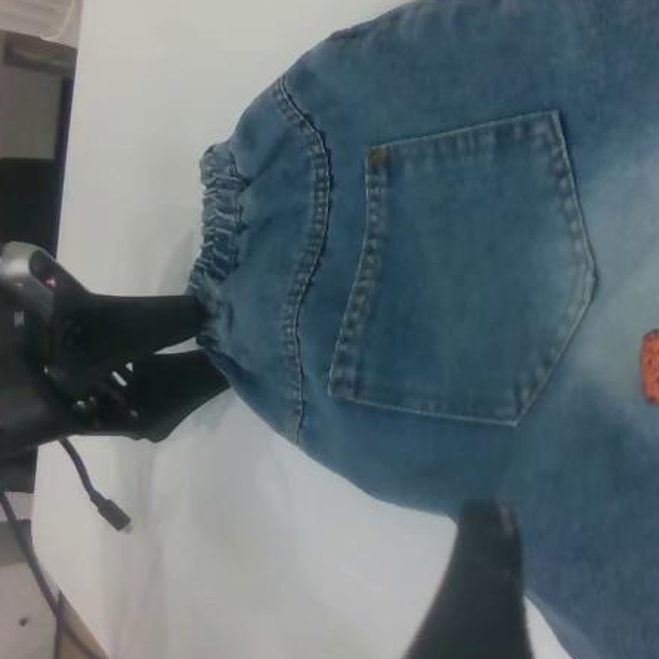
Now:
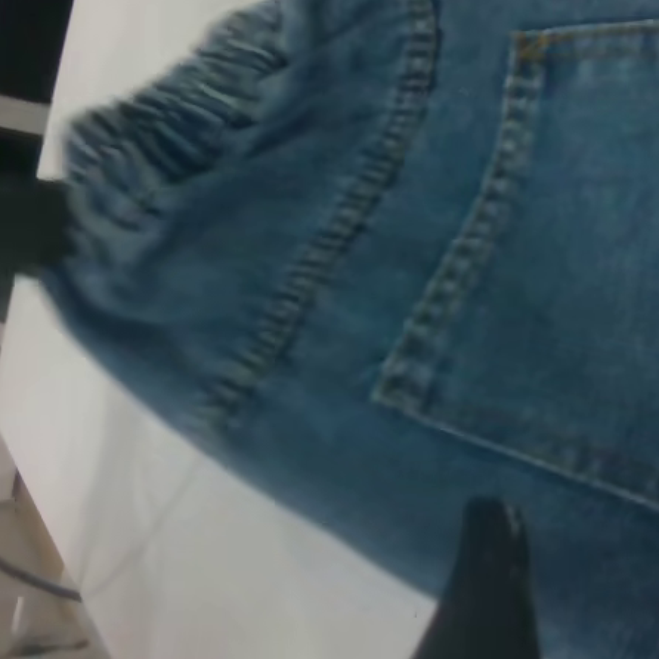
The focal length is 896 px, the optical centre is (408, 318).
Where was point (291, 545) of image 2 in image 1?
[251, 578]
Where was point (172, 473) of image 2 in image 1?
[169, 553]
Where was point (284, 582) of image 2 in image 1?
[250, 605]
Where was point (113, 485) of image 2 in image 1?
[130, 575]
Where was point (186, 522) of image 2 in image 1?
[184, 585]
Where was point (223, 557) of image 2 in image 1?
[211, 602]
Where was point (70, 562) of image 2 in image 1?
[106, 645]
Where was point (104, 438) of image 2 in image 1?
[119, 541]
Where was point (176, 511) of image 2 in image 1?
[176, 580]
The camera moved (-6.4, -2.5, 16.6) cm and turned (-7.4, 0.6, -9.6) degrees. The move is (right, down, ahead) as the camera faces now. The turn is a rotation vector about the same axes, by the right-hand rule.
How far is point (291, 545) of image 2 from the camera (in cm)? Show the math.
In image 1: (251, 578)
Lens distortion: small
Without the rotation = (251, 578) rotated by (7.4, -0.6, 9.6) degrees = (215, 428)
Parallax in y = 428 - 545 = -117 px
Pixels from centre = 428 - 318 = 110 px
Depth = (focal length · move down - pixels from centre · move ahead) / parallax = (896 · (-2.5) - 110 · 16.6) / (-117) = (-2240 - 1826) / (-117) = -4066 / (-117) = 34.8 cm
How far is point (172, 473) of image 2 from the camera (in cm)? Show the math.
In image 1: (169, 553)
Lens distortion: small
Without the rotation = (169, 553) rotated by (7.4, -0.6, 9.6) degrees = (139, 391)
Parallax in y = 391 - 473 = -82 px
Pixels from centre = 391 - 318 = 73 px
Depth = (focal length · move down - pixels from centre · move ahead) / parallax = (896 · (-2.5) - 73 · 16.6) / (-82) = (-2240 - 1211.8) / (-82) = -3451.8 / (-82) = 42.1 cm
